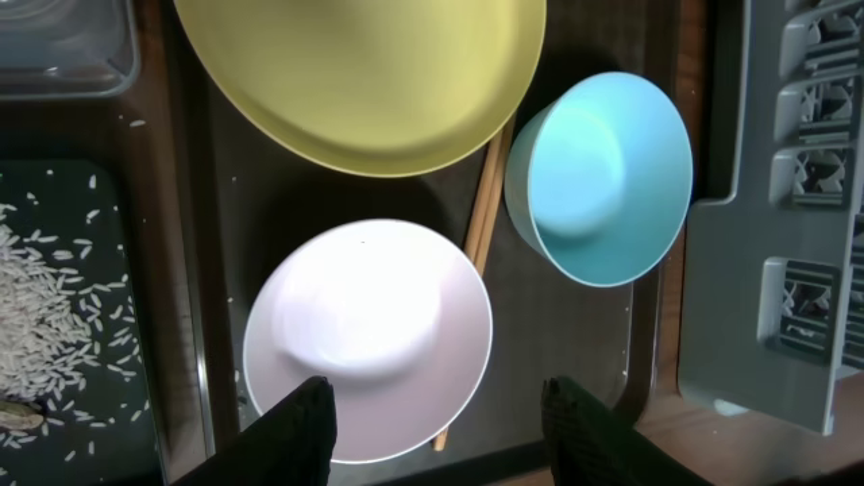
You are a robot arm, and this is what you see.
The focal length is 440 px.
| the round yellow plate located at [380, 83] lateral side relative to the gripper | left |
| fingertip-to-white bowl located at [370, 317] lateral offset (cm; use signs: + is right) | -3.6 |
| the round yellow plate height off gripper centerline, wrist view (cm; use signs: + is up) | 4.6 |
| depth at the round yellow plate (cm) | 23.5 |
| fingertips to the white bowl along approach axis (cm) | 13.4 |
